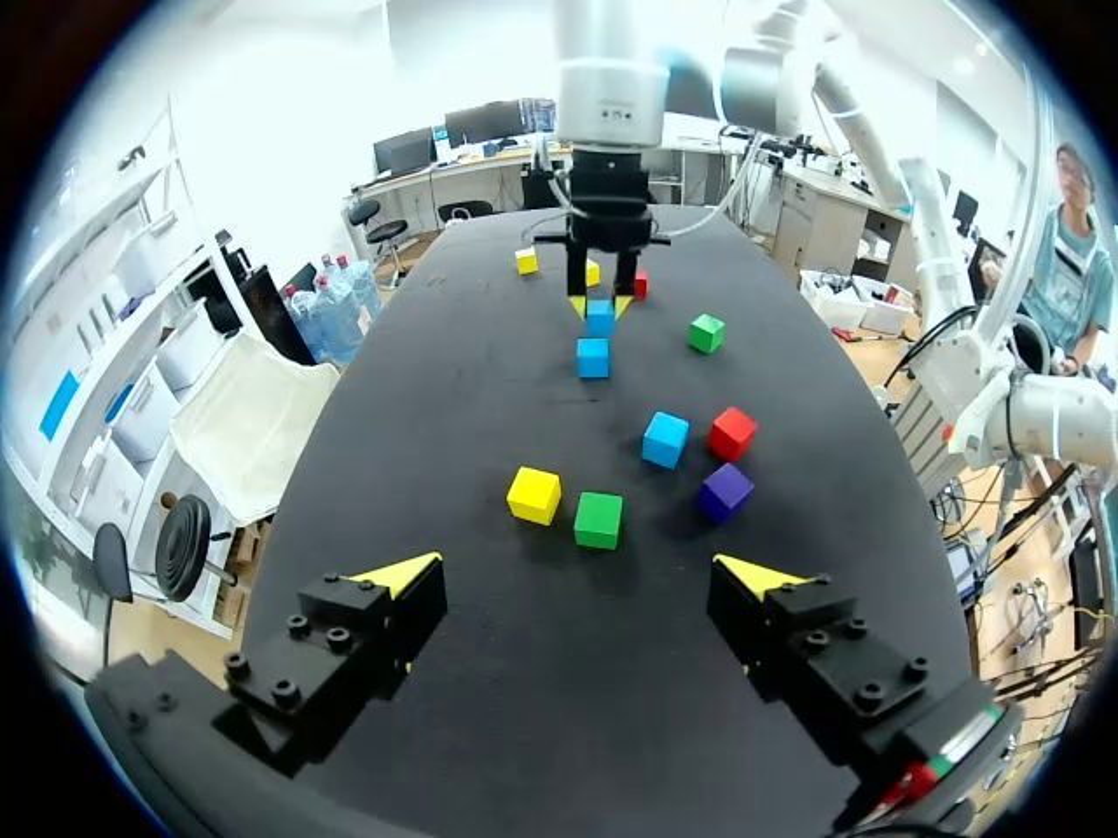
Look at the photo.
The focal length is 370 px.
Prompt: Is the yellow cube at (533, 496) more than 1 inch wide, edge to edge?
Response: Yes

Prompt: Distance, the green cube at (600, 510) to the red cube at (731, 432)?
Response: 5.1 inches

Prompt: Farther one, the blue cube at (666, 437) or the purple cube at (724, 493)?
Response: The blue cube

